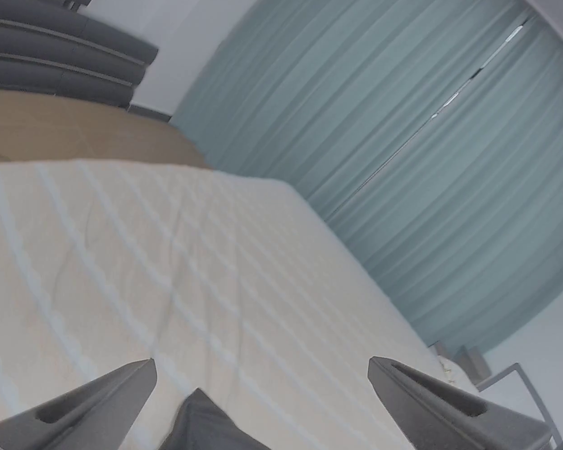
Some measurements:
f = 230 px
Input: The spot at pixel (151, 46) is how far from the camera? Report lengths in m. Return JSON.
Output: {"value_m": 1.31}
Input: The spot at pixel (163, 126) is how far from the camera? Report lengths in m. Return JSON.
Output: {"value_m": 1.75}
Input: The spot at pixel (416, 377) is how far from the camera? Report lengths in m. Return JSON.
Output: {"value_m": 0.07}
Input: The spot at pixel (436, 249) is how far from the camera? Report lengths in m. Return JSON.
Output: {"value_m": 1.44}
Input: The spot at pixel (322, 440) is how far from the camera? Report lengths in m. Return JSON.
Output: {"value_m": 0.28}
Input: The spot at pixel (296, 407) is how far from the camera? Report lengths in m. Return JSON.
Output: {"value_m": 0.30}
Input: How far does the camera sit from the spot at pixel (352, 188)? Report lengths in m. Return JSON.
Output: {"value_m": 1.57}
